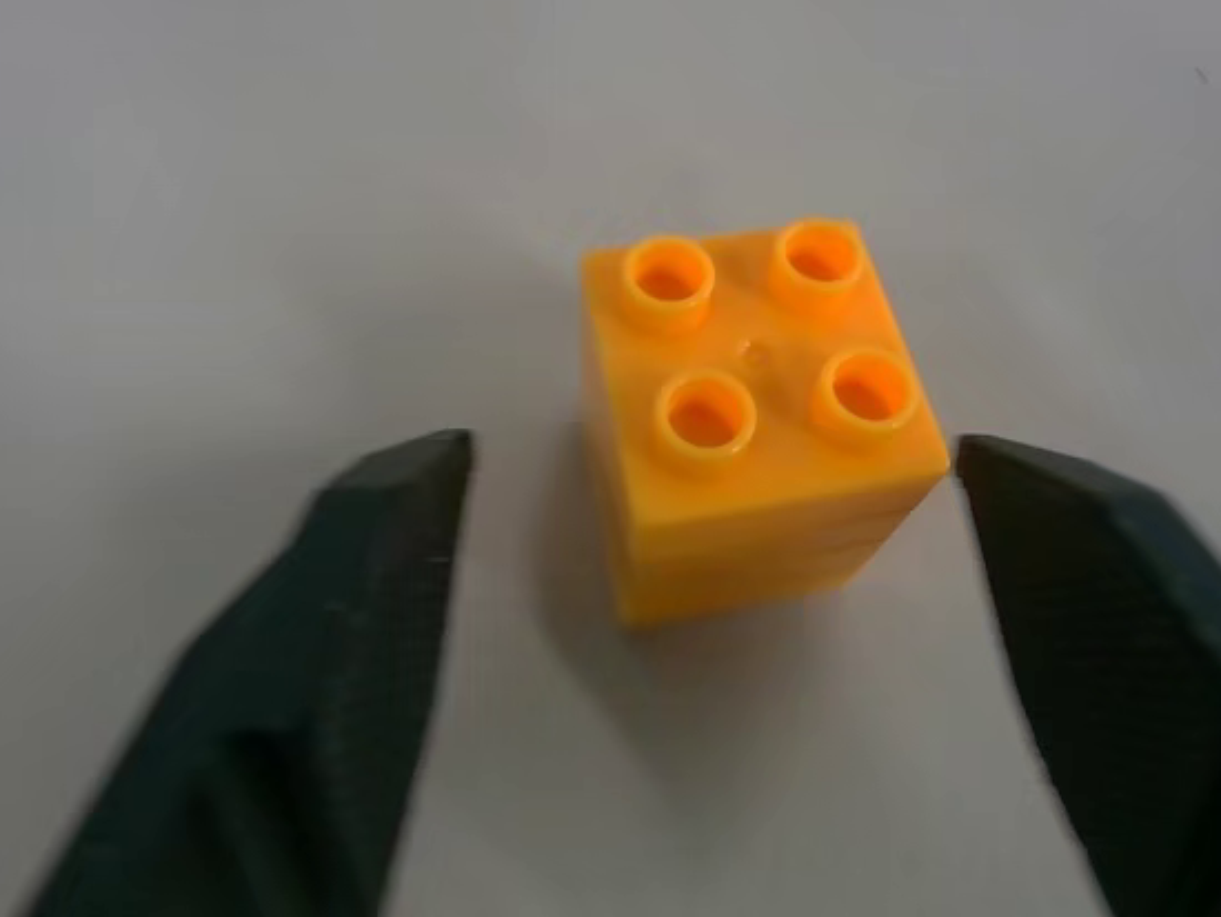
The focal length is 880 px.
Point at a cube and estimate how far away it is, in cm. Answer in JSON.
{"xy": [755, 411], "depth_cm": 9.4}
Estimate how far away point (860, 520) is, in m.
0.10
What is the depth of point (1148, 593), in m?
0.07
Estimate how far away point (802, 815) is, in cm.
9.9
